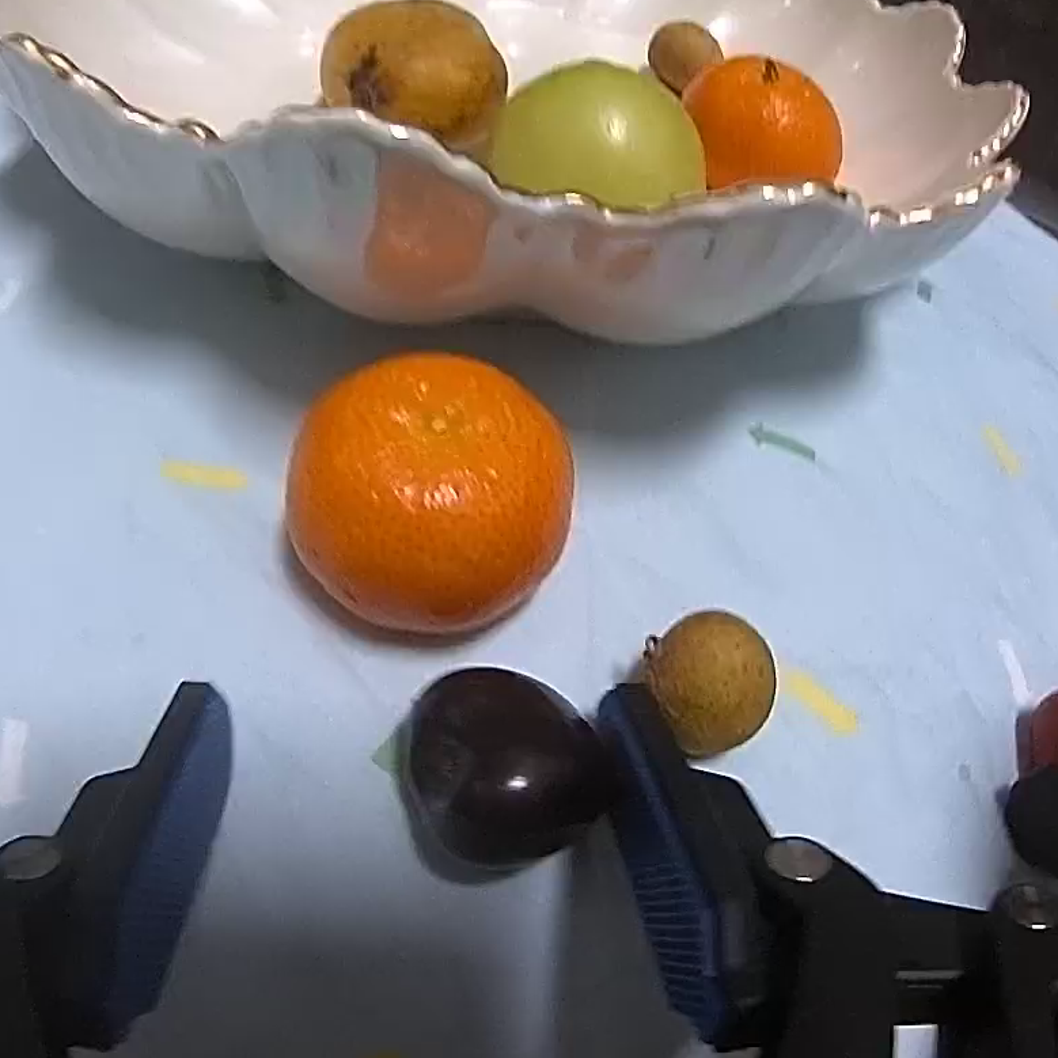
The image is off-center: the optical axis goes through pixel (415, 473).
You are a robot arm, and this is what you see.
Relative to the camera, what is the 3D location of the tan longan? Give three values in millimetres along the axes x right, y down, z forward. (44, 29, 114)
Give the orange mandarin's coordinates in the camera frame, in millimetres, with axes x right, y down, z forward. (3, 1, 116)
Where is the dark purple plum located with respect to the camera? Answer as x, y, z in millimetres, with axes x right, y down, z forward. (12, 36, 101)
